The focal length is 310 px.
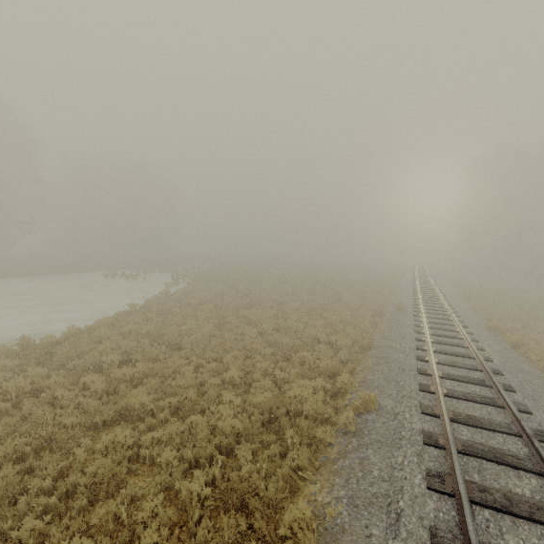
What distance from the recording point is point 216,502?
4.94 m

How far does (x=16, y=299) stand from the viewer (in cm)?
2183

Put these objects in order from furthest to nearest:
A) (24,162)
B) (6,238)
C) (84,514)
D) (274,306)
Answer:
(6,238)
(24,162)
(274,306)
(84,514)

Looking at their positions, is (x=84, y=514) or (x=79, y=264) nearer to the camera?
(x=84, y=514)

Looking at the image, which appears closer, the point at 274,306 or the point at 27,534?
the point at 27,534

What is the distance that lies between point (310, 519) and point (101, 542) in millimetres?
2940

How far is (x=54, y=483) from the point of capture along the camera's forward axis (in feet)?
18.2

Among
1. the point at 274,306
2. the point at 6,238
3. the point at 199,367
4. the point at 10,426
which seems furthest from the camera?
the point at 6,238

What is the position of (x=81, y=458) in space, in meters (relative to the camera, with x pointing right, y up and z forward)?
(-3.56, -3.51, 5.67)

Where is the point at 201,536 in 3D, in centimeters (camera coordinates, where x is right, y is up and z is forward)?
(-99, -374, 421)

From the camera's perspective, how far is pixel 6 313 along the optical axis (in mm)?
18222

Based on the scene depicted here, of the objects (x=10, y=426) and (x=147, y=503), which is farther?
(x=10, y=426)

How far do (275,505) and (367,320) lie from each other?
13266mm

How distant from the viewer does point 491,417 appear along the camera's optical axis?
276 inches

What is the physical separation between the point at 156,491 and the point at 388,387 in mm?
6363

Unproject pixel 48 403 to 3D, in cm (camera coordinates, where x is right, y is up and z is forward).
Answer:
(-574, -339, 785)

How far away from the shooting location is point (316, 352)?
12.2 m
